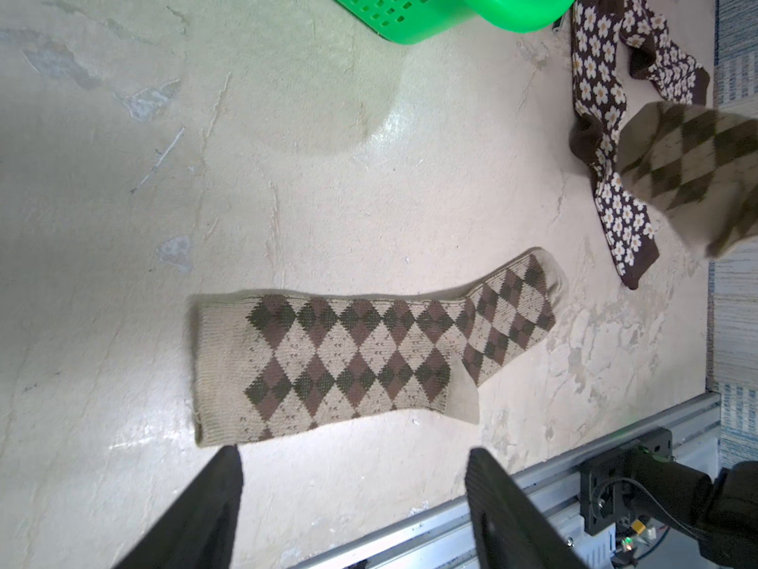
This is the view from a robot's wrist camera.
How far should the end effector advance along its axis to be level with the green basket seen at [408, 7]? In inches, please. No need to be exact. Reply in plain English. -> 7 inches in the pointing direction.
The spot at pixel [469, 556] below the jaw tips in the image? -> Yes.
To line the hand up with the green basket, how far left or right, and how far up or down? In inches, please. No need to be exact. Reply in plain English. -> 1 inch to the right and 5 inches up in the gripper's frame.
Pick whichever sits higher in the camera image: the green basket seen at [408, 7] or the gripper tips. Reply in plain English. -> The green basket seen at [408, 7] is higher in the camera image.
